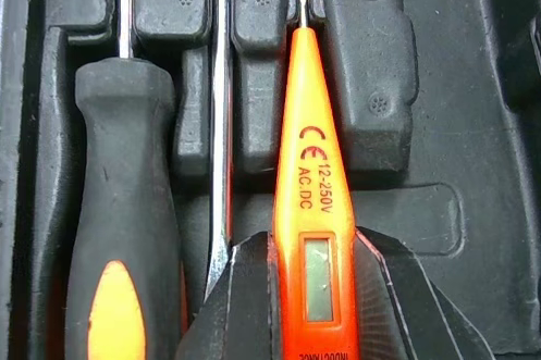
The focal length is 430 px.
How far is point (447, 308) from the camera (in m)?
0.067
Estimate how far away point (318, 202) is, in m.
0.094
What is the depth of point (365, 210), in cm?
11.6
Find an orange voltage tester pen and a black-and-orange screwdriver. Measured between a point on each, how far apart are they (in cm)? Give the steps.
Orange voltage tester pen: at (317, 180), depth ~ 9.6 cm
Black-and-orange screwdriver: at (121, 268), depth ~ 8.7 cm
Difference in the image plane ~ 4.5 cm
Depth difference = 9.6 - 8.7 = 0.9 cm
Distance = sqrt(difference in the image plane**2 + depth difference**2) = sqrt(4.5**2 + 0.9**2) = 4.6 cm
